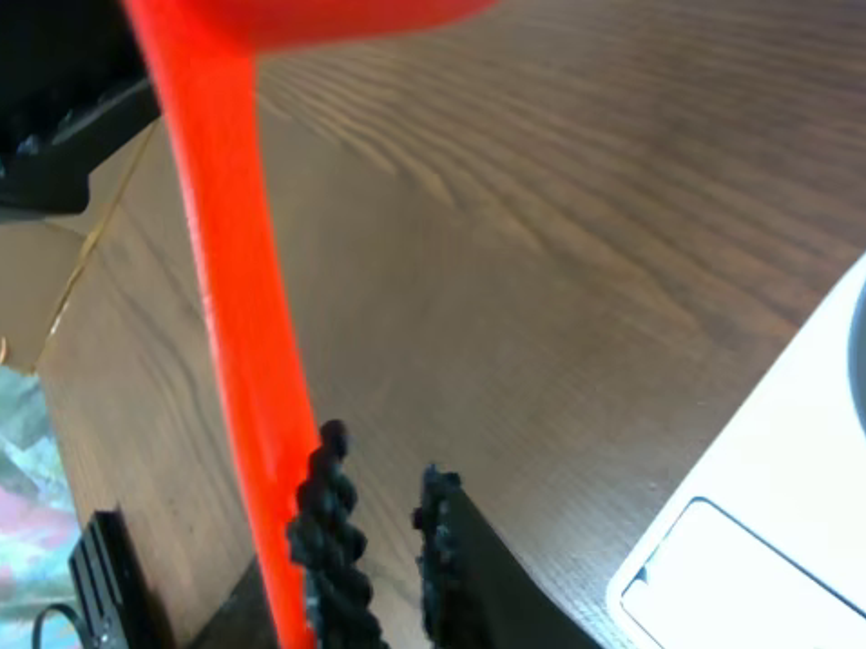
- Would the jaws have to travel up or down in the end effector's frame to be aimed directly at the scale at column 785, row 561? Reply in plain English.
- To aim directly at the scale at column 785, row 561, the end effector must shift, in its own frame, down.
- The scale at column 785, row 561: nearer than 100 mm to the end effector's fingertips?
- No
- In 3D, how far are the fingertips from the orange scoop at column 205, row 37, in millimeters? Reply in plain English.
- From the end effector fingertips to the orange scoop at column 205, row 37 it is 75 mm.
